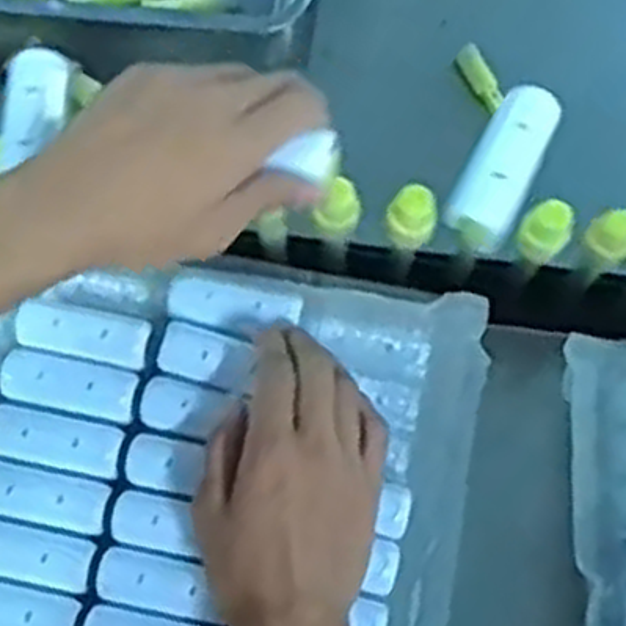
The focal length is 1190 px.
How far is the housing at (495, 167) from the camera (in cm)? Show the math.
Edges: (542, 88), (464, 242)
Actual span ≈ 8.6 cm
Span in pixels = √((542 - 464)² + (242 - 88)²) = 173 px
Depth = focal length × actual span / span in pixels = 1190 × 8.6 / 173 = 59.2 cm
